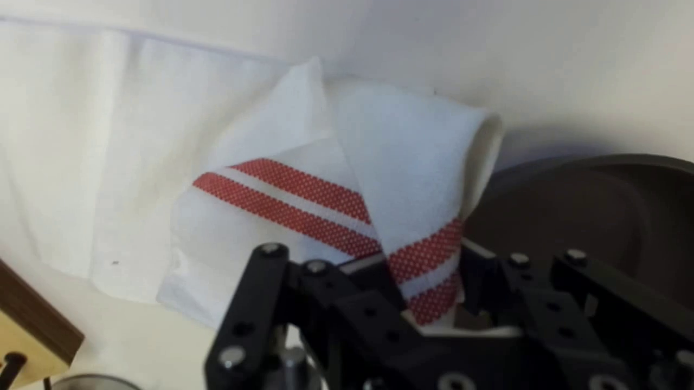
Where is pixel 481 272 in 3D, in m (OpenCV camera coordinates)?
(0.047, 0.027, 0.138)

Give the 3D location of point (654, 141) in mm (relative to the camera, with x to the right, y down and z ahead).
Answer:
(224, -40, 290)

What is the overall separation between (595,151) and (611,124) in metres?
0.021

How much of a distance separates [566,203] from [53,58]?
34.6 centimetres

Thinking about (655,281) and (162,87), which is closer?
(162,87)

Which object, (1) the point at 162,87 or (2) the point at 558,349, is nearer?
(2) the point at 558,349

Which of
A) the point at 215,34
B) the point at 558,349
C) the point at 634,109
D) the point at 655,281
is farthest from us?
the point at 655,281

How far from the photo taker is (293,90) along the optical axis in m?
0.216

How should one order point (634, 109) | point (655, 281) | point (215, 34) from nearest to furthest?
point (215, 34) < point (634, 109) < point (655, 281)

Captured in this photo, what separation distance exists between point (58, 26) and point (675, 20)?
0.355m

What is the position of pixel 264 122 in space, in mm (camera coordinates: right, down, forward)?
(-45, -40, 218)

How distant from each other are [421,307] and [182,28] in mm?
184

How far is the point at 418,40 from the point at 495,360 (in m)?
0.191

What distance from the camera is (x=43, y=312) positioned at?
0.974 feet

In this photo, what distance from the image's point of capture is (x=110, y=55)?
214mm

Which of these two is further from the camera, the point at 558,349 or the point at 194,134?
the point at 194,134

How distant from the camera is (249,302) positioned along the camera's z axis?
4.30 inches

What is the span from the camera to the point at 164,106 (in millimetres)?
230

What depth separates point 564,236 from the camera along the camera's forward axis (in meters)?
0.322

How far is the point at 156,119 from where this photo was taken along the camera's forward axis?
0.234 meters

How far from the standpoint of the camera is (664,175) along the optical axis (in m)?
0.263

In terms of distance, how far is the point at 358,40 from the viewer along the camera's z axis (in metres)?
0.226

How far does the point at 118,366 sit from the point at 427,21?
370 mm
